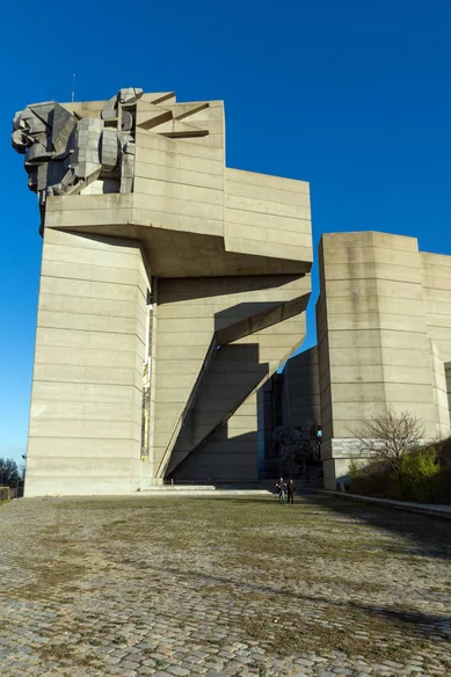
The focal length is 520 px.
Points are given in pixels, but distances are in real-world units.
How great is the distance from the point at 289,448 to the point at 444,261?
22.1 m

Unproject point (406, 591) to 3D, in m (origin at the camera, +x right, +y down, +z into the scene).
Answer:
(1.99, 2.79, 5.76)

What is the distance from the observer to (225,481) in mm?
38165

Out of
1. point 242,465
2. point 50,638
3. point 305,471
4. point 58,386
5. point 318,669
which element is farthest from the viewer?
point 305,471

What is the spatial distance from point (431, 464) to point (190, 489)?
47.3ft

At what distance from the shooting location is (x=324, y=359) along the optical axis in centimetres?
3133

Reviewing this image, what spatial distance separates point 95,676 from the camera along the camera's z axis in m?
3.45

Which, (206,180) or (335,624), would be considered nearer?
(335,624)

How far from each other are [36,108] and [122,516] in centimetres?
2813

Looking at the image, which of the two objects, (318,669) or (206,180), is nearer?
(318,669)

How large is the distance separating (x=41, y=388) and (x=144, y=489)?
25.6 ft

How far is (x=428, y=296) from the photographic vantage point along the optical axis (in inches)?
1405

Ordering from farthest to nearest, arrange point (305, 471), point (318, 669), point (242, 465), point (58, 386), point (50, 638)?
1. point (305, 471)
2. point (242, 465)
3. point (58, 386)
4. point (50, 638)
5. point (318, 669)

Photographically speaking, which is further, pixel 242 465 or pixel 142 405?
pixel 242 465

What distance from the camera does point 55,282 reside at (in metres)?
28.5

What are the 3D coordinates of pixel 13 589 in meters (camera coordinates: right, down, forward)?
(-2.44, 2.89, 6.01)

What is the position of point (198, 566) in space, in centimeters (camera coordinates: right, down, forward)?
(-37, 319, 731)

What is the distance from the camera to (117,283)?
29.7 meters

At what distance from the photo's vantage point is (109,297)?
29321mm

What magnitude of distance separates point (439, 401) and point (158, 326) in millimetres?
19184

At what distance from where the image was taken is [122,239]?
3055 cm

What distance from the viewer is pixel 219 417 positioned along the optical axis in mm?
37601

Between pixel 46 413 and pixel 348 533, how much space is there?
20127mm
